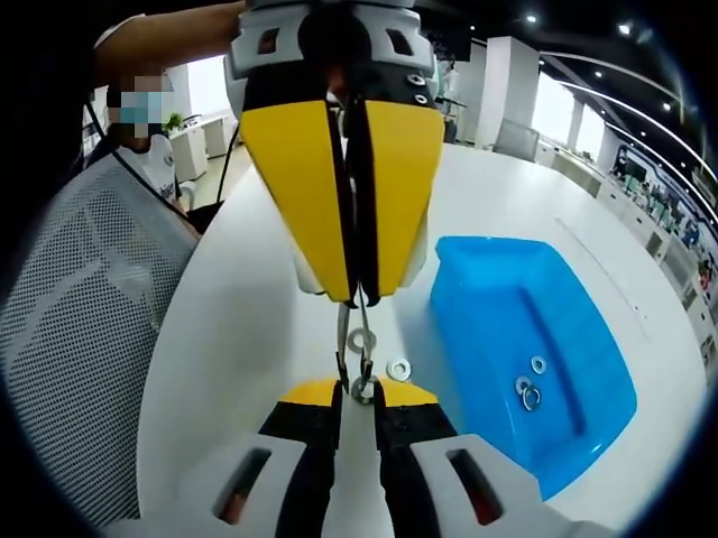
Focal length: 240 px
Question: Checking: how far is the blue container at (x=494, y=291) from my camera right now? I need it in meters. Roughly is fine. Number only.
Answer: 0.18

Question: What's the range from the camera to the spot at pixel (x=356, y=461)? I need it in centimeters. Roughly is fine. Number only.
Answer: 10

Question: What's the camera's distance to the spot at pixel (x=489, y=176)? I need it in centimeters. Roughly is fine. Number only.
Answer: 44

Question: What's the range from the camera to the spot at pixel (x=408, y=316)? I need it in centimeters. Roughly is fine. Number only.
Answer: 17

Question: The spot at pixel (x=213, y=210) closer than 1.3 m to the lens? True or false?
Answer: true

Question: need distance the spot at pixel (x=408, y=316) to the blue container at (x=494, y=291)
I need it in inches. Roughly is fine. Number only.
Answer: 3

